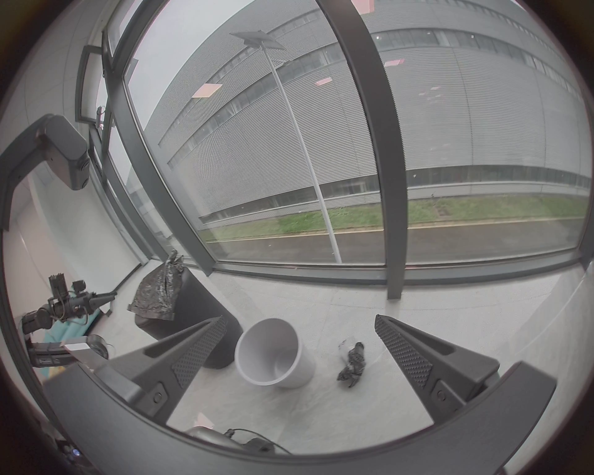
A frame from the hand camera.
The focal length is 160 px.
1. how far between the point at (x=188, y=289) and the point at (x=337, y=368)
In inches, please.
25.1 in.
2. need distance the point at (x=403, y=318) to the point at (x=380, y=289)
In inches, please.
7.2 in.
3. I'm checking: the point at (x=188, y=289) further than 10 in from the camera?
Yep.
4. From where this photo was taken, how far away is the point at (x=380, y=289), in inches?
27.6 in.
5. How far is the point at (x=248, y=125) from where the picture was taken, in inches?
22.2 in.
